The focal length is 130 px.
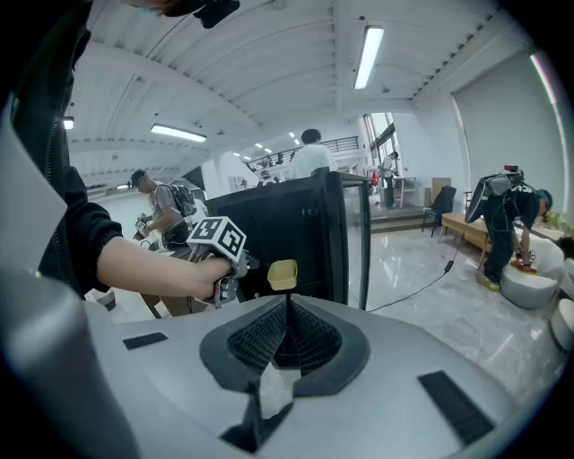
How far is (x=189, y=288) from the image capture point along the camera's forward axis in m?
0.192

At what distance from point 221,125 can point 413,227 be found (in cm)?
463.5

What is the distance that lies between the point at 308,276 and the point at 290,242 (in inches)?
6.18

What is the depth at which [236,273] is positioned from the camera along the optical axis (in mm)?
251

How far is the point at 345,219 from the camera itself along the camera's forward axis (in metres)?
0.326

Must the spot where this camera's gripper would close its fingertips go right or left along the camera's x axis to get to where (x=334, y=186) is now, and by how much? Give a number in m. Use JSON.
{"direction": "right", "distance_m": 0.117}

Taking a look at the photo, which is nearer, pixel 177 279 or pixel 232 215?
pixel 177 279

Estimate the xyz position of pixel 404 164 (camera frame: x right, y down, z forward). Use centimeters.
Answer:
(313.1, -172.2, 277.6)

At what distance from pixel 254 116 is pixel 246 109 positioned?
326 mm

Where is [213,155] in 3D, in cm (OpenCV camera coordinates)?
(-224.7, -220.3, 350.4)

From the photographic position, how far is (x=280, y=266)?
0.500m

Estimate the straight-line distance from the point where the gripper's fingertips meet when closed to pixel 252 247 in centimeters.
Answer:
38.8

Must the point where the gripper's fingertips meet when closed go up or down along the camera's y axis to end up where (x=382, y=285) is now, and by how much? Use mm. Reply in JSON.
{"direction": "down", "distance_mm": 531}

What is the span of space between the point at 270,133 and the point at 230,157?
1689 mm

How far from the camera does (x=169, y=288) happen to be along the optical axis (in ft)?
0.560

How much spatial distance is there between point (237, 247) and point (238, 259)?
0.023 metres

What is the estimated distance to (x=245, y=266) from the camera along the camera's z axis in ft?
0.888

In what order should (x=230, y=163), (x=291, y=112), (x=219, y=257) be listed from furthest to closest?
(x=230, y=163)
(x=291, y=112)
(x=219, y=257)

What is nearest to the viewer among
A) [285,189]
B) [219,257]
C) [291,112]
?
[219,257]

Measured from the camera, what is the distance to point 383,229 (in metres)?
2.450

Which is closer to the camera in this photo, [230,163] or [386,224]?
[386,224]

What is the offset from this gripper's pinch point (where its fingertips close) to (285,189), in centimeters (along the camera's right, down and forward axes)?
(-0.1, -16.1, 26.3)

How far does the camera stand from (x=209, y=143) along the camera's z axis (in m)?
2.960

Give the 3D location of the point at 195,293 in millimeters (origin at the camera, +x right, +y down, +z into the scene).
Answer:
(-167, 117, 201)

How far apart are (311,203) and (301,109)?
3.272 metres

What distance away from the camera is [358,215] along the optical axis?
0.559 meters

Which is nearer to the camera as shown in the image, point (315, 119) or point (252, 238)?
point (252, 238)
